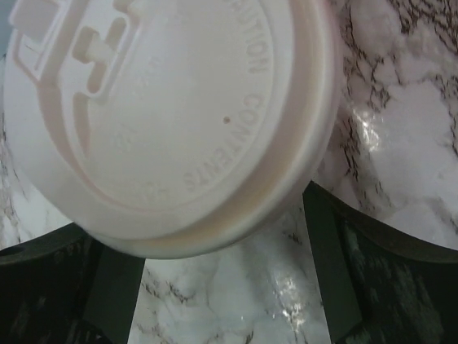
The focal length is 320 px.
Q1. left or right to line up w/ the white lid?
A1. left

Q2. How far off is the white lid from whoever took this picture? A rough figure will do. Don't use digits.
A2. seven centimetres

